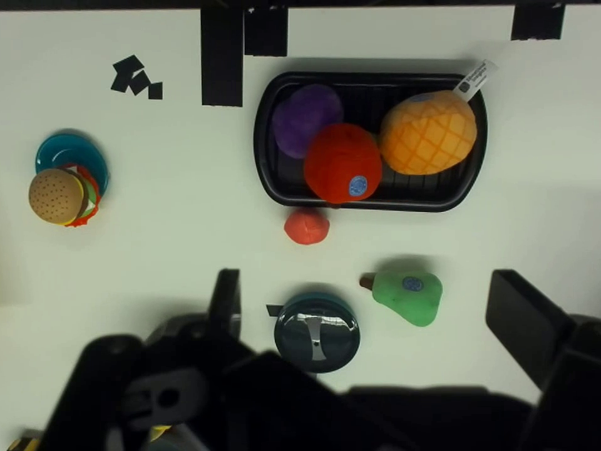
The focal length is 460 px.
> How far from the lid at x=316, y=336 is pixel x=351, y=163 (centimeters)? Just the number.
25.7
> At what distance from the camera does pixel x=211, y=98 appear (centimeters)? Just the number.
54.5
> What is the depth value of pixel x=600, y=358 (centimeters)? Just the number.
10.5
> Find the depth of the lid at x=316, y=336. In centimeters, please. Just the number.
60.2
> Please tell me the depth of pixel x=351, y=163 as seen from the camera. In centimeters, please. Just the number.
44.9
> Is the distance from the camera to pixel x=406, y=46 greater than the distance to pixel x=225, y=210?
No
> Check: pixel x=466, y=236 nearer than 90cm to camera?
Yes
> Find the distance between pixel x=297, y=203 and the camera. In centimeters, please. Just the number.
56.0
